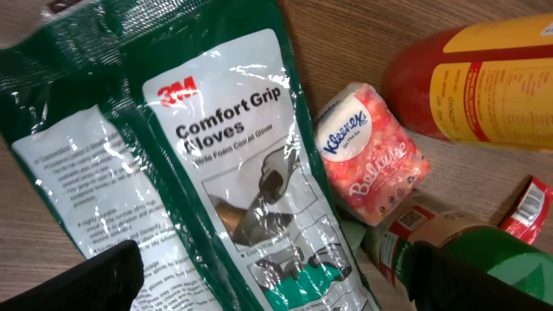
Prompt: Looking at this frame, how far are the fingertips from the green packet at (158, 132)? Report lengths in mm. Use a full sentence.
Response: The gap from the gripper tips to the green packet at (158, 132) is around 71 millimeters.

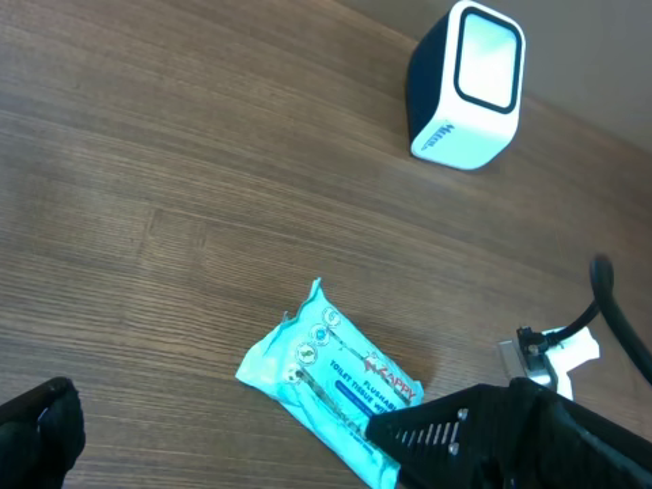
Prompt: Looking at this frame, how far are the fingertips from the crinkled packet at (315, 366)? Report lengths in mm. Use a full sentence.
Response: The gap from the gripper tips to the crinkled packet at (315, 366) is around 191 millimeters.

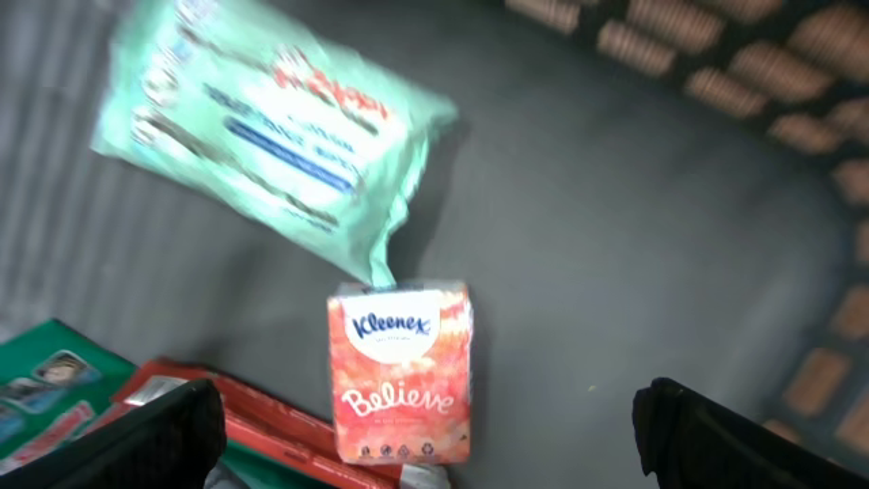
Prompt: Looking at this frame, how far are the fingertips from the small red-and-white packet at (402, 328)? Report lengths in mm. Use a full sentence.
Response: The gap from the gripper tips to the small red-and-white packet at (402, 328) is around 75 millimeters.

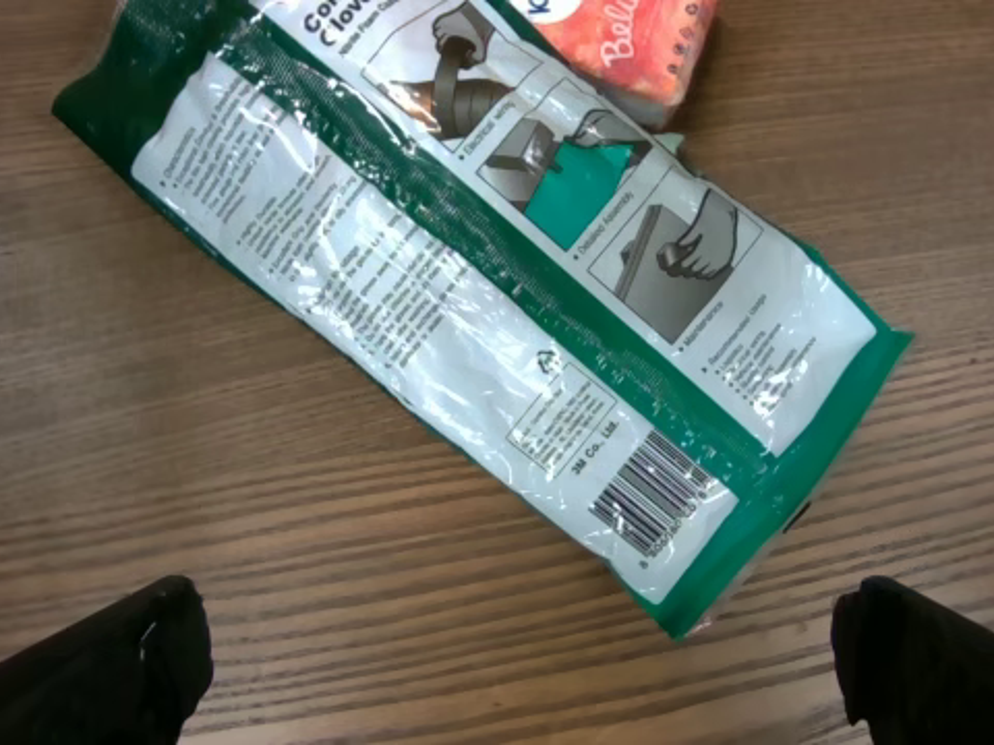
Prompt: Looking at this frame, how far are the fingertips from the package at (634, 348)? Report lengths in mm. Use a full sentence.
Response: The gap from the gripper tips to the package at (634, 348) is around 140 millimeters.

